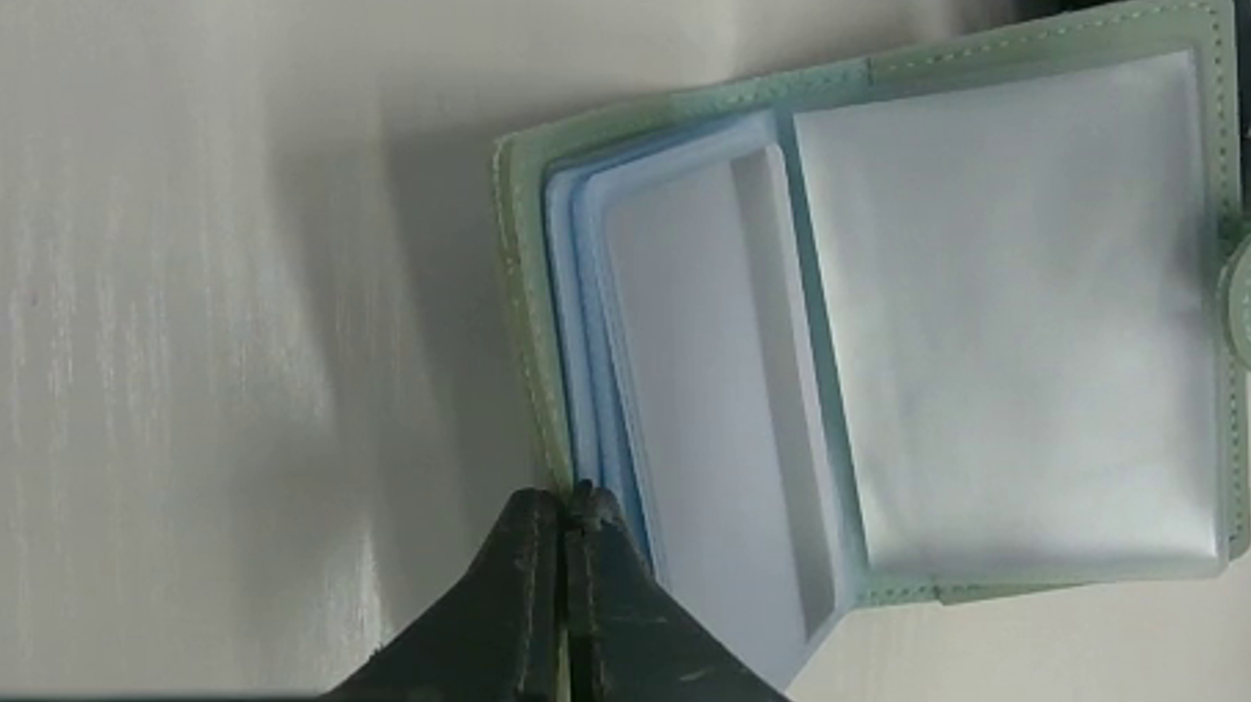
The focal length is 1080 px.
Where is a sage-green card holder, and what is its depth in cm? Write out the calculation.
Pixel: (905, 323)
Edge pixels: (877, 56), (989, 595)
Size in the image = sqrt((989 - 877)**2 + (595 - 56)**2) = 551 px
True size ~ 9.4 cm
Depth = focal length * true size / size in the image = 1080 * 9.4 / 551 = 18.4 cm
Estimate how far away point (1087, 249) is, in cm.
16.6
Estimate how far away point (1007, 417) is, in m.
0.176
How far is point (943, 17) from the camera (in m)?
0.214
